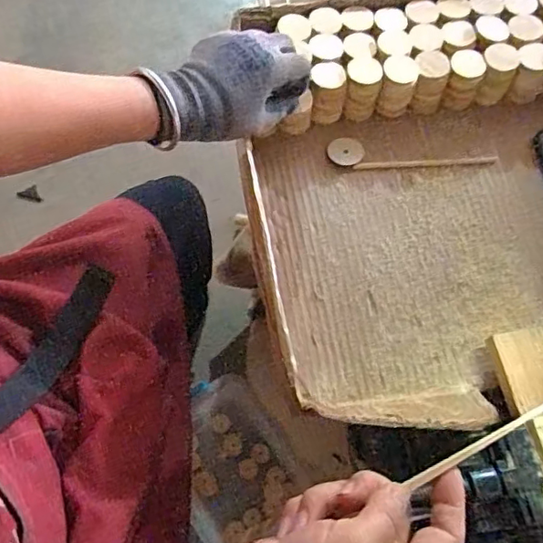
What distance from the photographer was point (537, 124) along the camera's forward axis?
0.593 meters

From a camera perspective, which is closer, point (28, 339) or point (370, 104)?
point (28, 339)

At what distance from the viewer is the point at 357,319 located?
1.685 ft

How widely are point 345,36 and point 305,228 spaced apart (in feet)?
0.687

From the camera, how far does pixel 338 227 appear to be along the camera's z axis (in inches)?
21.46

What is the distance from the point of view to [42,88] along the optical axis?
1.242ft

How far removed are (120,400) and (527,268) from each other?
40.1 cm

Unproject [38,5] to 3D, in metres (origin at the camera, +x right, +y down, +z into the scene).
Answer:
(-0.675, -0.770, 1.546)

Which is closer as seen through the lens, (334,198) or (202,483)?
(334,198)

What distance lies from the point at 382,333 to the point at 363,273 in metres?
0.059

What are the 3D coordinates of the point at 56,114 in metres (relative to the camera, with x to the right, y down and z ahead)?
(-0.156, -0.114, 0.389)

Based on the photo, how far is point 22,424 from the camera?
0.439 m

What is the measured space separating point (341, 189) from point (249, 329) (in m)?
0.618

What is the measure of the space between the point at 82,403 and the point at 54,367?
4.3cm

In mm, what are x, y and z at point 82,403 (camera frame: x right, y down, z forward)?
(-170, 118, 489)

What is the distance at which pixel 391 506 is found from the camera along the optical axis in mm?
334

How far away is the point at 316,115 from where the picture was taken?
1.902ft

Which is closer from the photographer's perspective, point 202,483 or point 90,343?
point 90,343

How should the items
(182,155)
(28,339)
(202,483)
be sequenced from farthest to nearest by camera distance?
(182,155)
(202,483)
(28,339)

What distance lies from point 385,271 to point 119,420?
282mm

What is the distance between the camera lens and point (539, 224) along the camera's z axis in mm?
556

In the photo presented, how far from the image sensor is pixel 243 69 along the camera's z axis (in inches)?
17.93

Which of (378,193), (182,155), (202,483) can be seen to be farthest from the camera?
(182,155)
